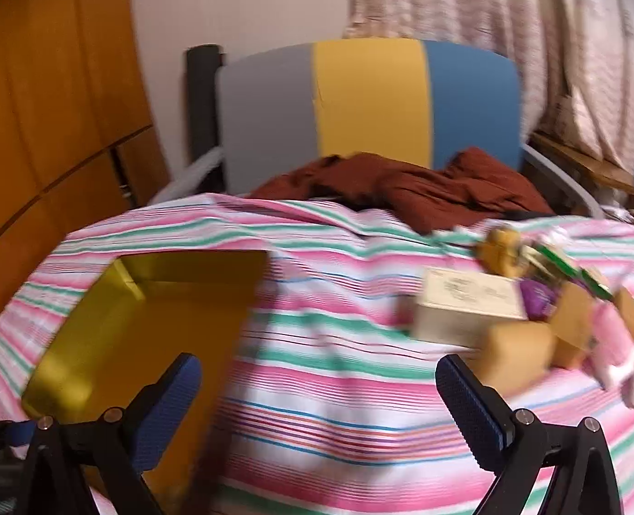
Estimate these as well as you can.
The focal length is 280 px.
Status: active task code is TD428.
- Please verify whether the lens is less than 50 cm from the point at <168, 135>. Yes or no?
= No
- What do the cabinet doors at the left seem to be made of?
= They seem to be made of wood.
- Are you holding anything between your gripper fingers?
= No, nothing.
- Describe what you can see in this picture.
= A gold open container and a cluster of small objects sit on a striped cloth, with your two gripper fingers in front and a multicoloured chair back behind.
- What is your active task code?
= TD428
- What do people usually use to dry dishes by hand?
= A dish towel.
